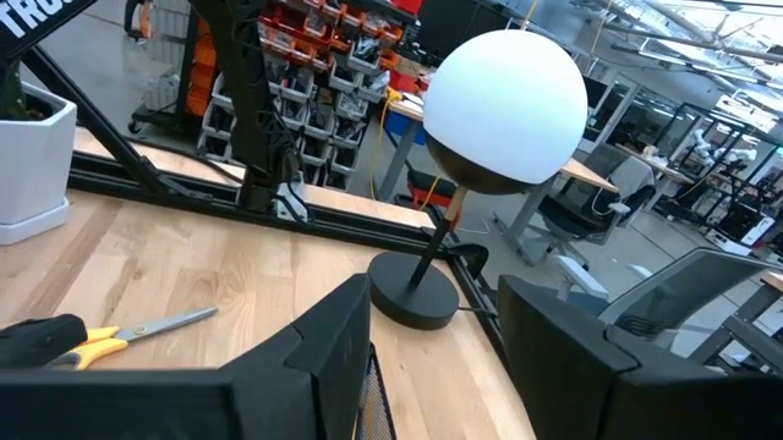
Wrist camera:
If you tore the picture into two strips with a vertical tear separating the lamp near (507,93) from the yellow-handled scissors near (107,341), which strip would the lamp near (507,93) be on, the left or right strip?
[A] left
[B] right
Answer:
B
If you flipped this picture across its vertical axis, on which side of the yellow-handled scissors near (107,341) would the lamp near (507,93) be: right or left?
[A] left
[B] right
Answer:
A
